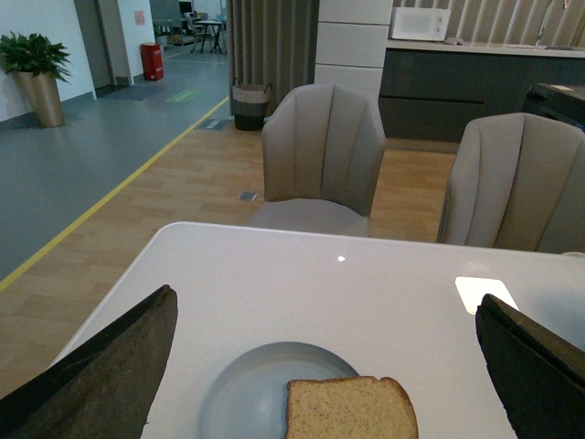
How long is a straight line from the fingertips to the bread at 350,407? In centimetres, please. Tell me briefly.
Around 35.4 cm, I'd say.

